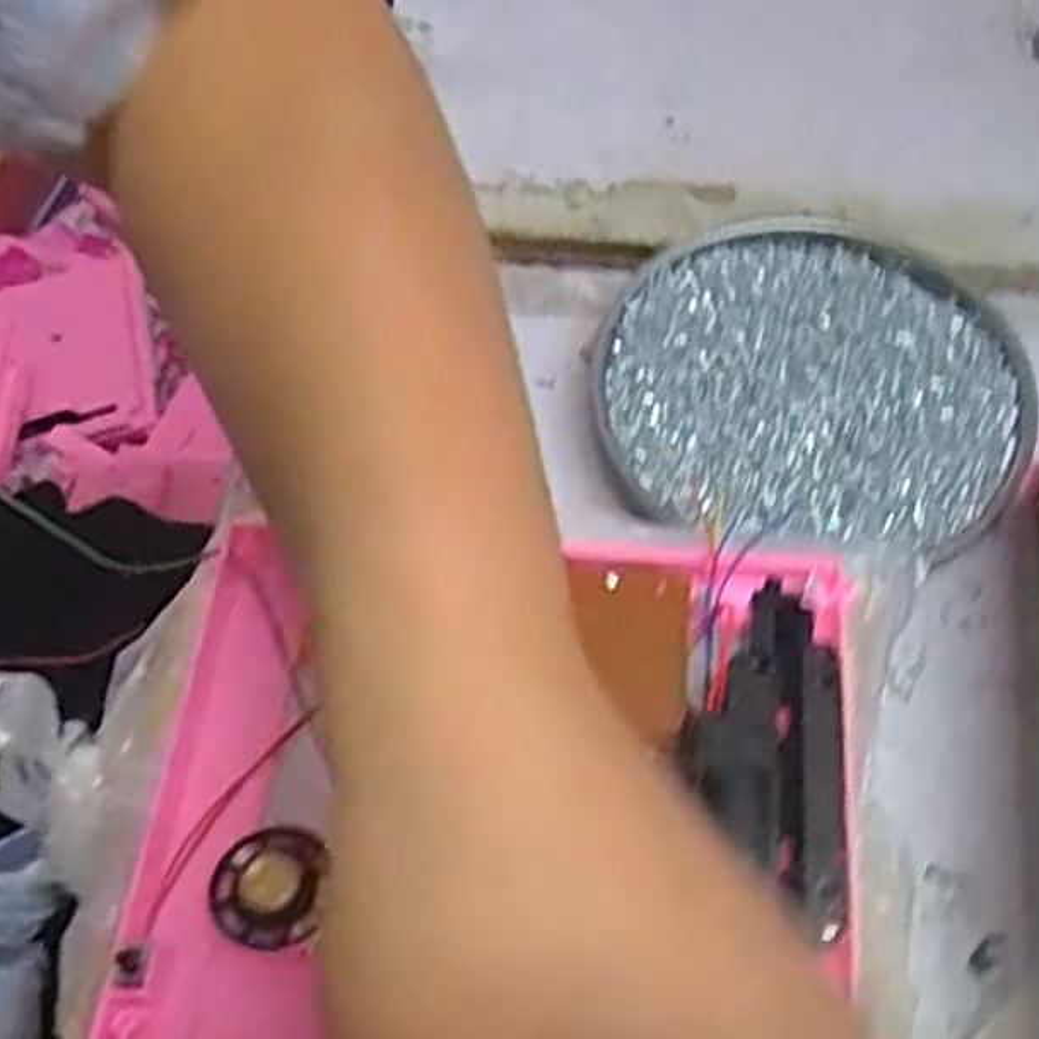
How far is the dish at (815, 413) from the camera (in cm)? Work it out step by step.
Edges: (590, 391), (1037, 391)
Physical size ≈ 13.8 cm
Size in pixels = 1037 - 590 = 447 px
Focal length ≈ 1260 px
Depth = focal length × physical size / size in pixels = 1260 × 13.8 / 447 = 38.9 cm
